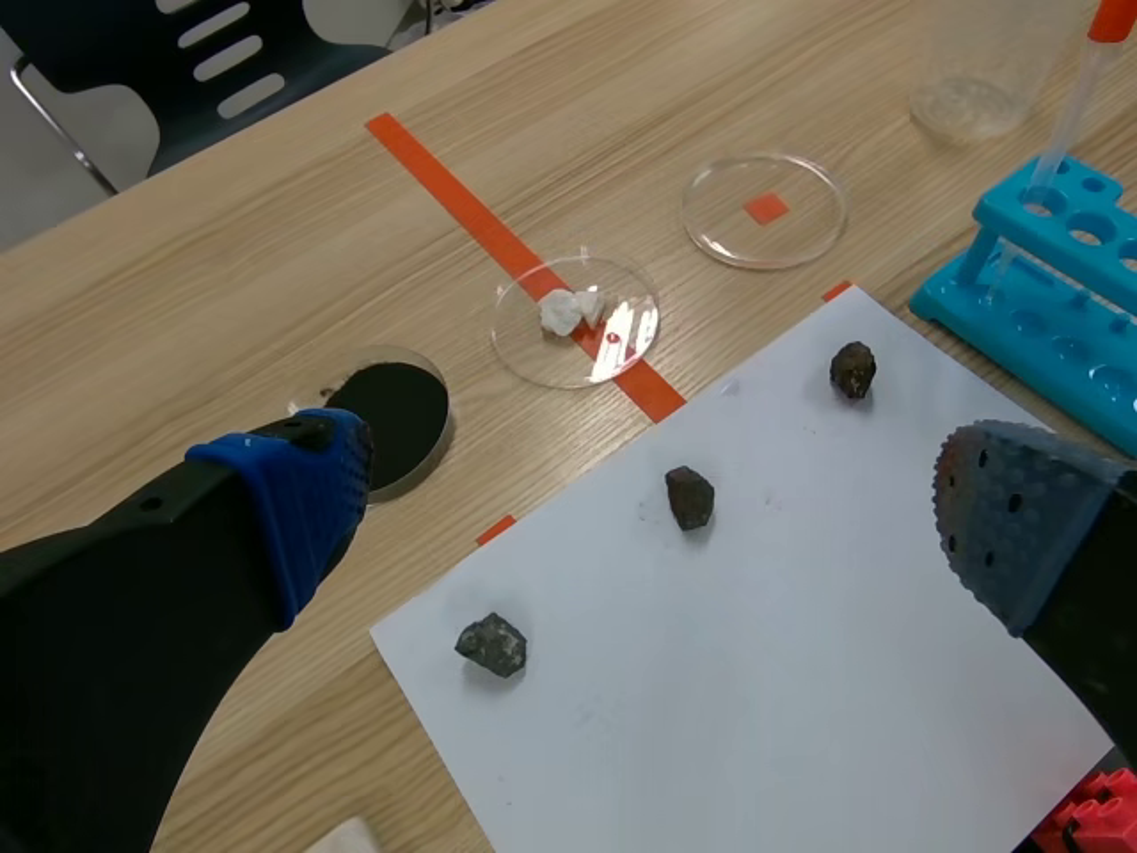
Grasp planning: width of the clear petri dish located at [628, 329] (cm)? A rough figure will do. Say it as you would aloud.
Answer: nine centimetres
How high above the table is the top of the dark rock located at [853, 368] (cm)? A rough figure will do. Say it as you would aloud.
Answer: two centimetres
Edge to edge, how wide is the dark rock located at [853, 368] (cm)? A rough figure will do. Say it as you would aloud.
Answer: two centimetres
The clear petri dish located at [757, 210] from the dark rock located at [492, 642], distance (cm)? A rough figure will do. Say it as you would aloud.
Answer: twenty-eight centimetres
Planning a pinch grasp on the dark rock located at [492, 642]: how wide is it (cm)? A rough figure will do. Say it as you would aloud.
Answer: three centimetres
